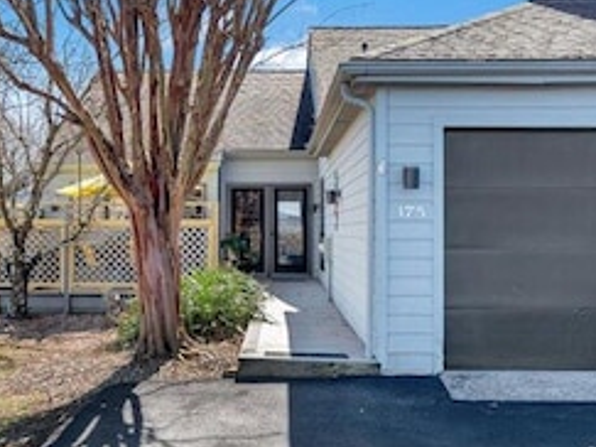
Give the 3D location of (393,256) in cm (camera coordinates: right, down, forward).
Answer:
(92, 33, 687)

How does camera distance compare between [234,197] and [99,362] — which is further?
[234,197]

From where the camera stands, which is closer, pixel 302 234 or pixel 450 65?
pixel 450 65

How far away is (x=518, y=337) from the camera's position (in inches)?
278

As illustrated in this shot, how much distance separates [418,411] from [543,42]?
3955 mm

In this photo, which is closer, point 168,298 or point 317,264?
point 168,298

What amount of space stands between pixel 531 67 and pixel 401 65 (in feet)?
4.04

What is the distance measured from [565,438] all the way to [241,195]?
1138 cm

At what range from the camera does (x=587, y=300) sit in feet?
23.2

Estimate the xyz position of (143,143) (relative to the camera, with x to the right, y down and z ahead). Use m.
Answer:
(-1.71, -0.87, 7.49)

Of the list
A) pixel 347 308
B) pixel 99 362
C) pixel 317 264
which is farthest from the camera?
pixel 317 264

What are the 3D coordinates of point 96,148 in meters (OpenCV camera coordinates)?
(-2.15, -0.79, 7.23)

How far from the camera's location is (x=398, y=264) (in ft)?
22.6

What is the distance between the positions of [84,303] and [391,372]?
671 cm

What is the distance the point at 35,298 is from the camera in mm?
11774

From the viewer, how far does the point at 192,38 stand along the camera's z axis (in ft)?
23.5

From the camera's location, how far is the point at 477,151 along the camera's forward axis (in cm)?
702

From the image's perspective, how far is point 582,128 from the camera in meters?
7.00

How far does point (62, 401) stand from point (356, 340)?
3.40 meters

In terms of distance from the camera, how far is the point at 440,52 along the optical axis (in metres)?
6.86

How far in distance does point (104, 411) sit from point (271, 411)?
4.71ft

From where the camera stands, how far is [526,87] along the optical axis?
6905mm

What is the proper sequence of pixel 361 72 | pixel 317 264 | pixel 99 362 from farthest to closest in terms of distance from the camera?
pixel 317 264 → pixel 99 362 → pixel 361 72
